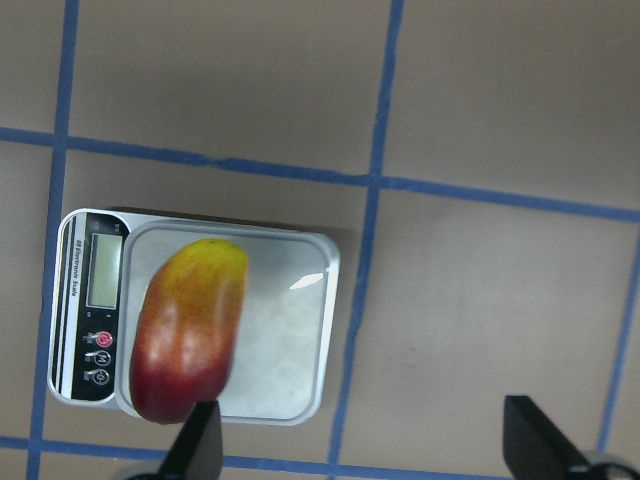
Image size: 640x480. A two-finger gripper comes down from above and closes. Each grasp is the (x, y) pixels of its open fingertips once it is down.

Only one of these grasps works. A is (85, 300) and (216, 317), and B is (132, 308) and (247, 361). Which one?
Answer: B

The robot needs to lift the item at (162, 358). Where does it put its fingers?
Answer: [[126, 314], [255, 335]]

